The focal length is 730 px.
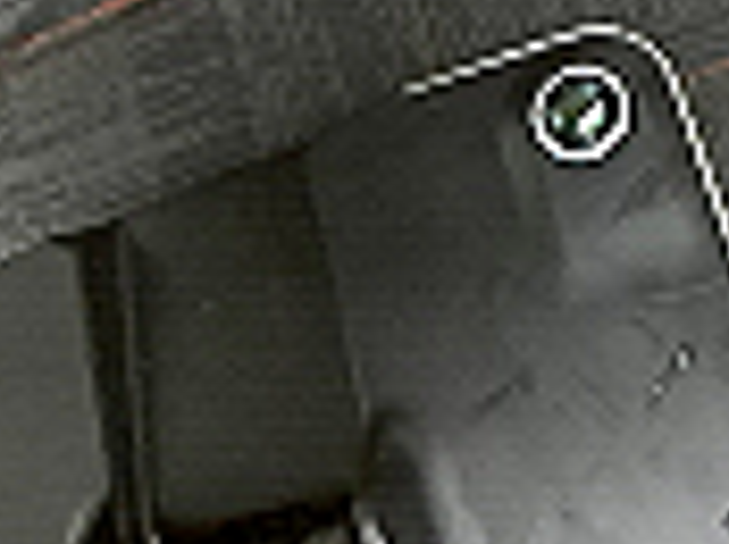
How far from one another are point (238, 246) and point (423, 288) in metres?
0.167

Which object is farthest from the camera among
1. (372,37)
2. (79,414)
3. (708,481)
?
(372,37)

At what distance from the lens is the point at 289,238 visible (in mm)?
526

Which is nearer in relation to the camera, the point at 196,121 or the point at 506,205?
the point at 506,205

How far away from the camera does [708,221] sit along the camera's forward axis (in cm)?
37.4

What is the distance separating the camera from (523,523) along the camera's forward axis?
0.392m

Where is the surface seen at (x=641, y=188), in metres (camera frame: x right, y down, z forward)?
(0.153, -0.046, 0.391)

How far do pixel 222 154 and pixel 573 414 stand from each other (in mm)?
544

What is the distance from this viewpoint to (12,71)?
0.923 meters

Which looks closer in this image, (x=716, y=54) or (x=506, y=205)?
(x=506, y=205)

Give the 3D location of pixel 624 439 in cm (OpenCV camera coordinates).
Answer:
(14.0, 9.0, 37.8)

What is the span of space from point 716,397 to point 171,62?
688 millimetres

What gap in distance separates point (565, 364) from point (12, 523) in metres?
0.403

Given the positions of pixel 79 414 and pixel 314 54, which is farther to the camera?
pixel 314 54

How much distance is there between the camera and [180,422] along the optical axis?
20.88 inches

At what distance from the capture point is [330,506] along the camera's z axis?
46.7cm

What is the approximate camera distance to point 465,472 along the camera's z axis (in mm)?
408

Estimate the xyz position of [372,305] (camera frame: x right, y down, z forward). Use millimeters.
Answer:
(6, 21, 448)

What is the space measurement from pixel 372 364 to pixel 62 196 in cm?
58.7

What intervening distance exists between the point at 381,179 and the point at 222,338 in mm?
168

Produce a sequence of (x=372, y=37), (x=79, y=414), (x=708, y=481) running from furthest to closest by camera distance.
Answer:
(x=372, y=37) → (x=79, y=414) → (x=708, y=481)

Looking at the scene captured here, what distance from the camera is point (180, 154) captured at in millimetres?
836

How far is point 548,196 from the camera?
412mm
